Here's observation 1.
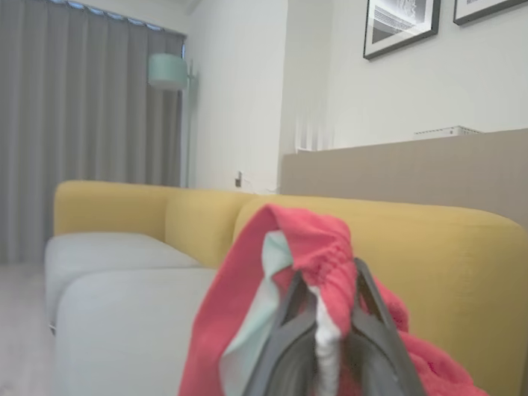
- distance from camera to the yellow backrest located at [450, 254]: 0.65 metres
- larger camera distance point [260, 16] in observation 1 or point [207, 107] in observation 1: Point [207, 107] in observation 1
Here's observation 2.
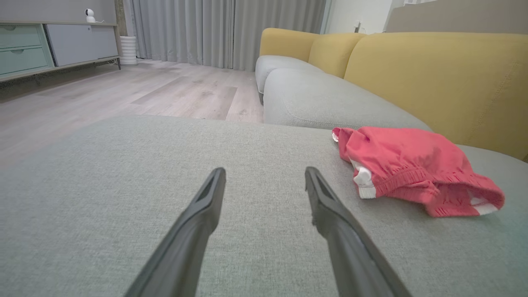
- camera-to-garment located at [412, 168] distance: 0.22 metres
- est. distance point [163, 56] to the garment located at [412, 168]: 3.96 metres
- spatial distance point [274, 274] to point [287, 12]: 3.73 metres
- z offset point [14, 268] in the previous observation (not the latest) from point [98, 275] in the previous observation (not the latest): 1.52 metres
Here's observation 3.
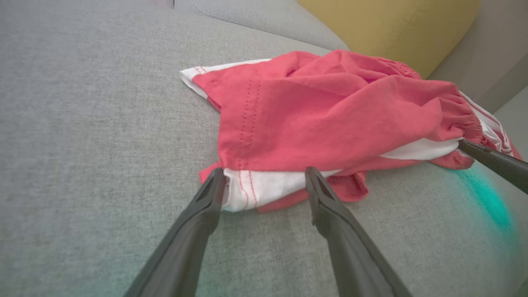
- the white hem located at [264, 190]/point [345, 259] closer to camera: Point [345, 259]
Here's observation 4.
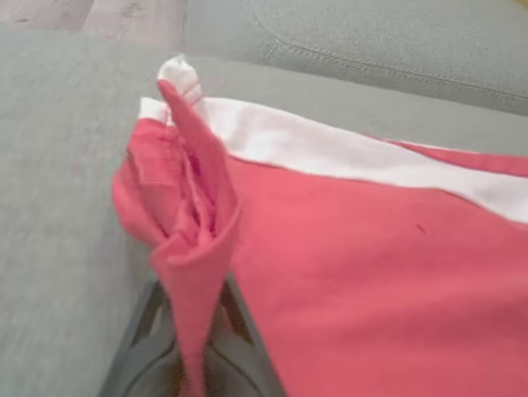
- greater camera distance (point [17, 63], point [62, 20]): Point [62, 20]
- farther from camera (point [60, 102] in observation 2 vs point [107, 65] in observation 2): Point [107, 65] in observation 2
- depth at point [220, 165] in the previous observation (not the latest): 0.12 metres
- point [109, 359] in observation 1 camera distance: 0.69 metres
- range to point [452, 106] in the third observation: 0.21 metres
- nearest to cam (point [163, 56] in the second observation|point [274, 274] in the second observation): Point [274, 274] in the second observation
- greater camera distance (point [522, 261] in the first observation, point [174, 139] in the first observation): Point [174, 139] in the first observation
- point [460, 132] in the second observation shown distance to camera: 0.66 metres
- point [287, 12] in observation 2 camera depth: 3.06 metres
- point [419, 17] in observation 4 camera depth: 0.59 metres
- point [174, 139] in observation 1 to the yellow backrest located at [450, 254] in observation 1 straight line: 3.22 metres
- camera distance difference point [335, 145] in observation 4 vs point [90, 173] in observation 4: 0.03 metres
